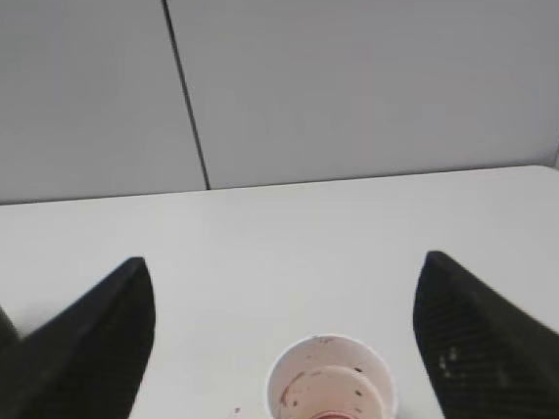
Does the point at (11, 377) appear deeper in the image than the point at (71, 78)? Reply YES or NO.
NO

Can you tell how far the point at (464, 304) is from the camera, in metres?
0.095

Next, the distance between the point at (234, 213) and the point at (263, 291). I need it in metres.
0.114

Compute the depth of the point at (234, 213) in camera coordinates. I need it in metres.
0.514

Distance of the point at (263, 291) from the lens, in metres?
0.428

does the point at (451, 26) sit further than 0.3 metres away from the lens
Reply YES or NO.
YES

